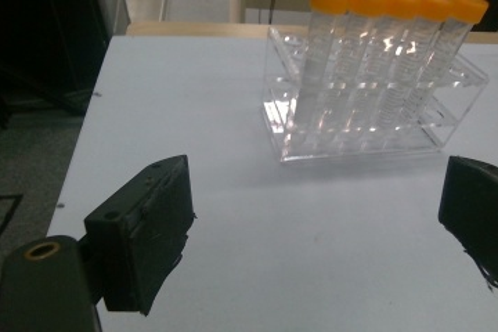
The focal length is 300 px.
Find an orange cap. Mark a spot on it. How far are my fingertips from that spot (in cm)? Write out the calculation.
Where the fingertips would meet: at (311, 171), depth ≈ 11.2 cm
Orange cap: at (469, 14), depth ≈ 18.4 cm
Forward = object depth − fingertip depth = 18.4 − 11.2 = 7.2 cm
Right of the fingertips ≈ 10.4 cm
Down from the fingertips ≈ -9.6 cm
Straight-line distance = √(forward² + right² + down²) = √(7.2² + 10.4² + (-9.6)²) = 15.9 cm
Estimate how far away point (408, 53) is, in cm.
20.1
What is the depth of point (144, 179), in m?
0.08
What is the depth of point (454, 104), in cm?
33.7
